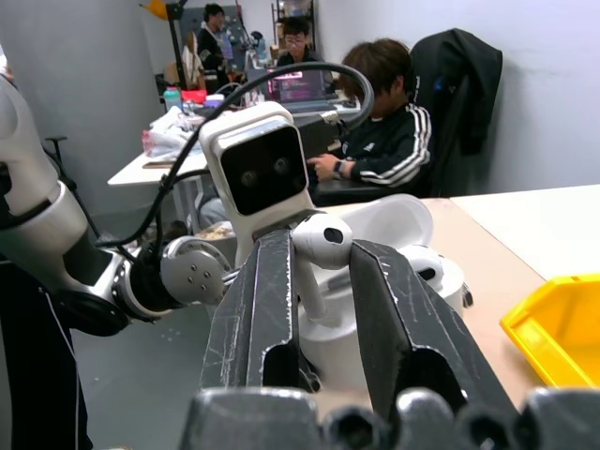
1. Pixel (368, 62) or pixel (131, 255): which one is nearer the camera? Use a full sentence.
Between pixel (368, 62) and pixel (131, 255), the one more in the foreground is pixel (131, 255).
